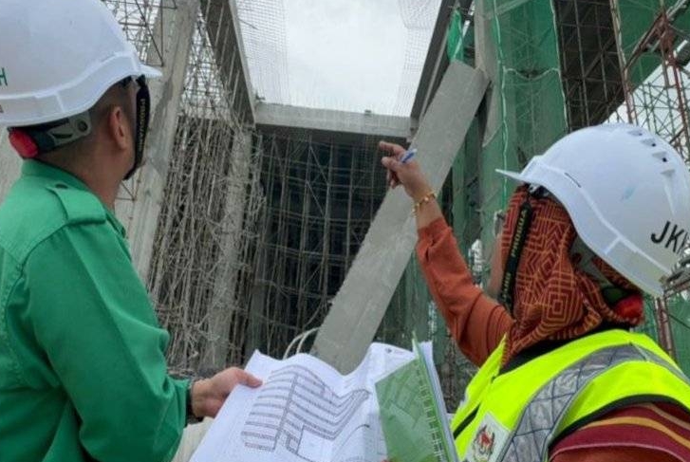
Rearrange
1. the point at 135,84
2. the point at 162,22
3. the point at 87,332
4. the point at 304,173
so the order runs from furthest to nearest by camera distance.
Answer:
the point at 304,173 > the point at 162,22 > the point at 135,84 > the point at 87,332

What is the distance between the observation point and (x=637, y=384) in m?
0.85

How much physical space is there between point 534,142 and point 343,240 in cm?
1013

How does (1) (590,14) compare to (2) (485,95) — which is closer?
(2) (485,95)

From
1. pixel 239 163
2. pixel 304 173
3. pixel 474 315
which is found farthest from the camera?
pixel 304 173

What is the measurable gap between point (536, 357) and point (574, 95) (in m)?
13.5

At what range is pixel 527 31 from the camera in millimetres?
8913

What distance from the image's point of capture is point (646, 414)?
82 centimetres

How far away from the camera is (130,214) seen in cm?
796

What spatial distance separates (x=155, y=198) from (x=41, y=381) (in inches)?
302

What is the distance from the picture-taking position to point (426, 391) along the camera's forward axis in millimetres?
914

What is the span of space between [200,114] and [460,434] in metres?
11.1

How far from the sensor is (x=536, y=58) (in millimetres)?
8856

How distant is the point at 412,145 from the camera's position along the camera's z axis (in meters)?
9.01

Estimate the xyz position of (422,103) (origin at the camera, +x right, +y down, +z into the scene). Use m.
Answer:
(1.76, -2.88, 13.61)

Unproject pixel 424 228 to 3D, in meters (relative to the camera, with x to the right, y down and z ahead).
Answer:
(0.28, -0.01, 2.10)

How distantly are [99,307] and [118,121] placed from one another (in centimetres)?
43

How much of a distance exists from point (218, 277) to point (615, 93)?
29.4 ft

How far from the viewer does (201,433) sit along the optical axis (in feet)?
19.3

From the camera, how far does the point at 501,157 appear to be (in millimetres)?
8212

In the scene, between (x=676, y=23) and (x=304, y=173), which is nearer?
(x=676, y=23)

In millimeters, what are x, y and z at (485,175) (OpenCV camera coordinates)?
(2050, -800, 8744)

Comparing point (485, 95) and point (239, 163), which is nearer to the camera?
point (485, 95)
